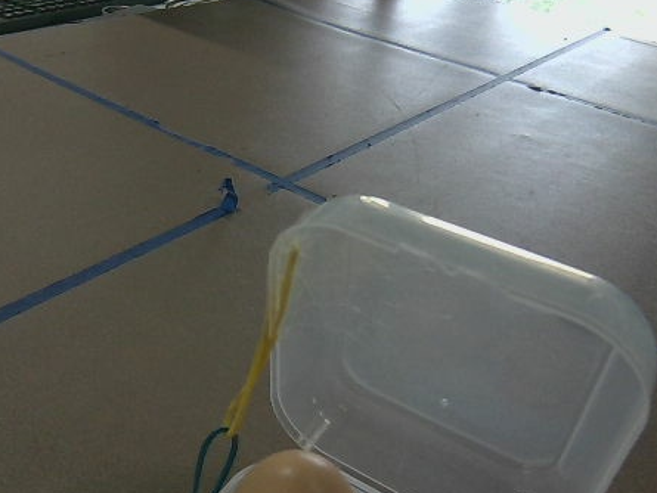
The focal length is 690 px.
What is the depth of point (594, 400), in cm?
17.6
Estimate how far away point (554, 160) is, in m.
0.594
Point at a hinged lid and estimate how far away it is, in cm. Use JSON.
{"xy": [473, 375], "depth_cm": 19.7}
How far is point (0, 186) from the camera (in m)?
0.454
